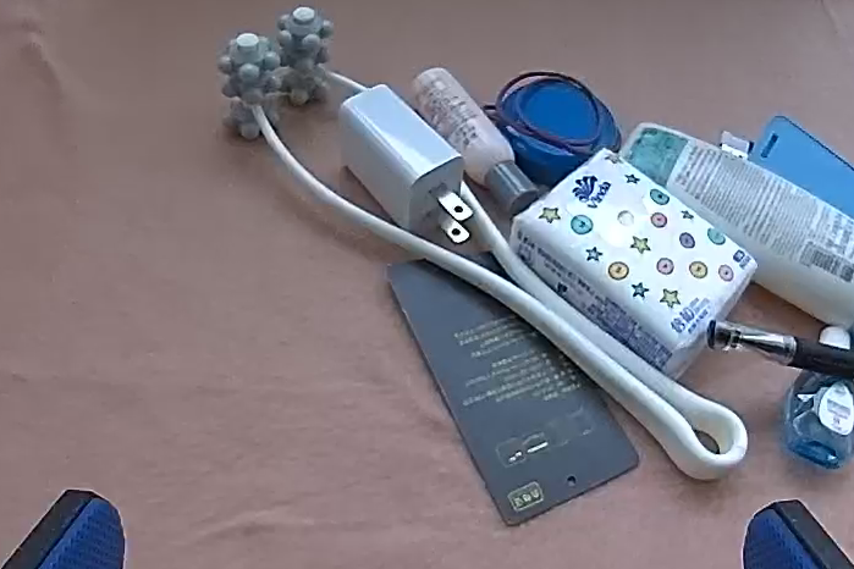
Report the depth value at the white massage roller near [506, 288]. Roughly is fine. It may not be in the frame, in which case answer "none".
26 centimetres
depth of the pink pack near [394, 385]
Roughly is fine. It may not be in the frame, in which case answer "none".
none
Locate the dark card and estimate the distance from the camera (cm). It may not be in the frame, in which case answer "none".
[512, 392], 25 centimetres
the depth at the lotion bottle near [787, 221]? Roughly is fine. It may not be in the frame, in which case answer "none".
27 centimetres
